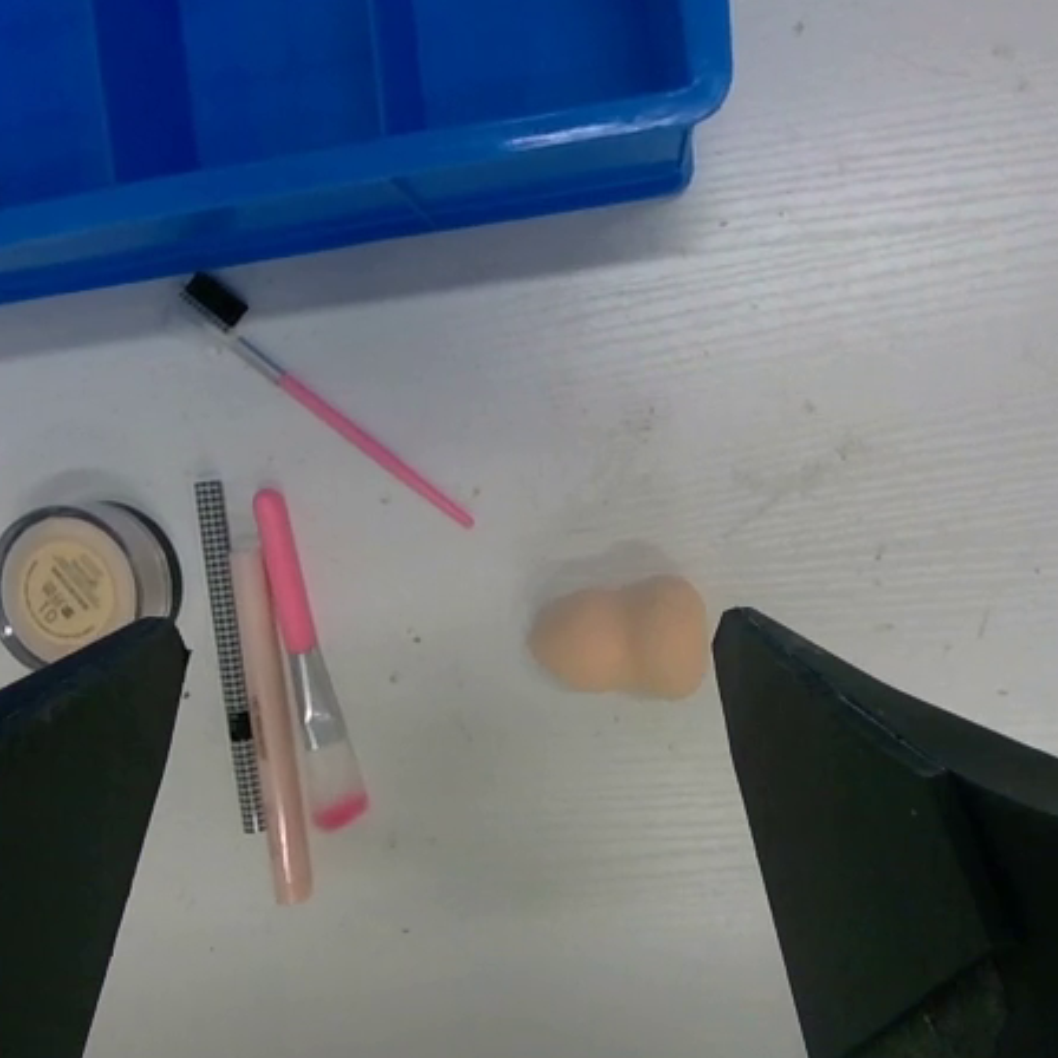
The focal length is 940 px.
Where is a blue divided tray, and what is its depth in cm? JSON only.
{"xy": [445, 53], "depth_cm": 30.7}
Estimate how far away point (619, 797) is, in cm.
32.2
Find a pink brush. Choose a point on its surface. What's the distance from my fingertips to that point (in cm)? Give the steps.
Where the fingertips would meet: at (446, 631), depth ≈ 14.9 cm
Pink brush: at (336, 785), depth ≈ 33.4 cm
Forward = object depth - fingertip depth = 33.4 - 14.9 = 18.5 cm
Right of the fingertips ≈ -4.6 cm
Down from the fingertips ≈ 7.9 cm
Distance = √(forward² + right² + down²) = √(18.5² + (-4.6)² + 7.9²) = 20.6 cm
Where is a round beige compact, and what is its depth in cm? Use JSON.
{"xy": [79, 572], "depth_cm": 32.1}
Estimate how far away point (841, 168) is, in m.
0.293
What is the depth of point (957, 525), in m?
0.296
